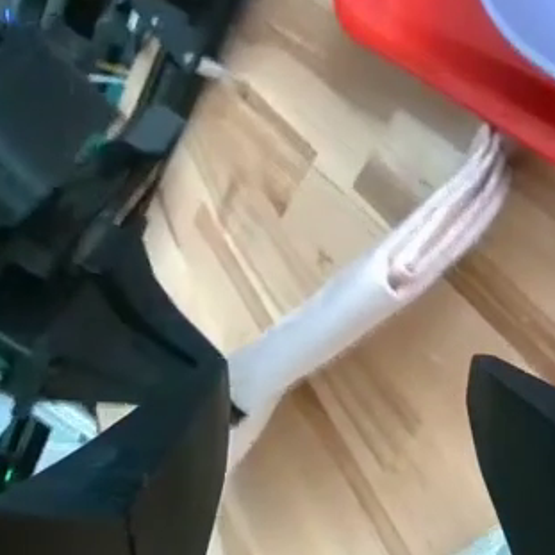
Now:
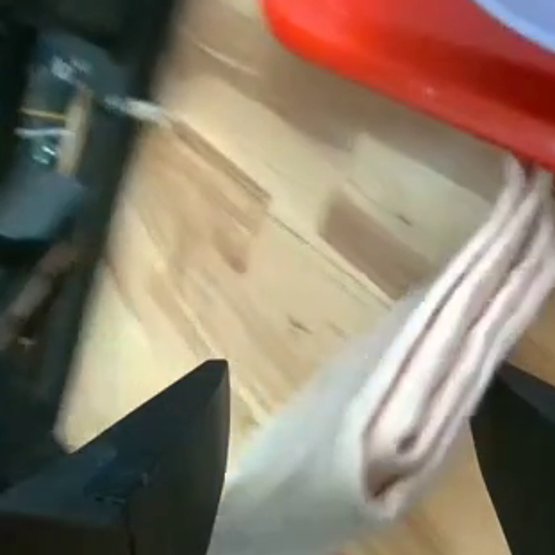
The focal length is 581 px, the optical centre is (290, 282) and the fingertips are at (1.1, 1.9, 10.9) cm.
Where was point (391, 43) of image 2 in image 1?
[434, 44]
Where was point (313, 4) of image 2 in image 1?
[375, 2]
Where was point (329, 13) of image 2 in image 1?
[387, 11]
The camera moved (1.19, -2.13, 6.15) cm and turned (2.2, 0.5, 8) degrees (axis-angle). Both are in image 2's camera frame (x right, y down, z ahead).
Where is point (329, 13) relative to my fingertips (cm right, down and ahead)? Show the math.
Match in image 1: (387, 11)
Lens distortion: small
With the camera's turn undone = (387, 11) rotated by (-2.2, -0.5, -8) degrees = (344, 28)
Disparity in x = 344 - 329 = 15 px
Pixels from centre = 344 - 290 = 54 px
Depth = (focal length * move right - pixels from centre * move ahead) / disparity = (581 * 1.19 - 54 * 6.15) / 15 = (691.39 - 332.1) / 15 = 359.29 / 15 = 24.0 cm
Right of the camera = (x - centre x) * depth / focal length = (329 - 290) * 24.0 / 581 = 1.6 cm
Down from the camera = (y - centre y) * depth / focal length = (13 - 282) * 24.0 / 581 = -11.1 cm
From the fingertips = (right, down, depth) - fingertips = (1.6, -11.1, 24.0) - (1.1, 1.9, 10.9) = (0.5, -13.0, 13.1) cm
Between the fingers? no
